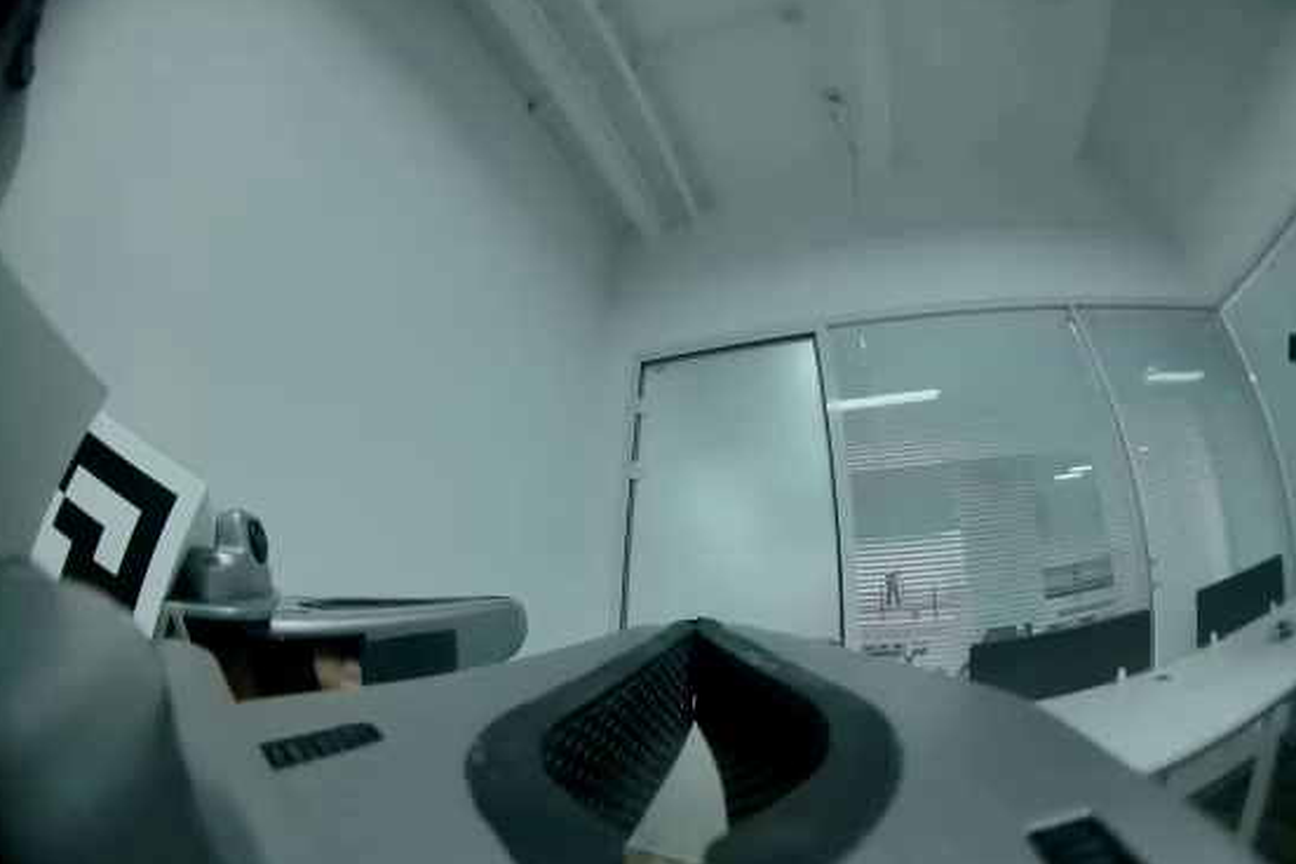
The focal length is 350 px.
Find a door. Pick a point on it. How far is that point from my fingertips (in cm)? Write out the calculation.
Where the fingertips would meet: at (676, 610), depth ≈ 10.7 cm
Door: at (731, 508), depth ≈ 140.4 cm
Forward = object depth − fingertip depth = 140.4 − 10.7 = 129.7 cm
Right of the fingertips ≈ 13.8 cm
Down from the fingertips ≈ 20.7 cm
Straight-line distance = √(forward² + right² + down²) = √(129.7² + 13.8² + 20.7²) = 132.1 cm
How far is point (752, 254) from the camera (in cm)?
180.5
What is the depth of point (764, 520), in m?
1.34
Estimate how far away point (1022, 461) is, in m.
1.04
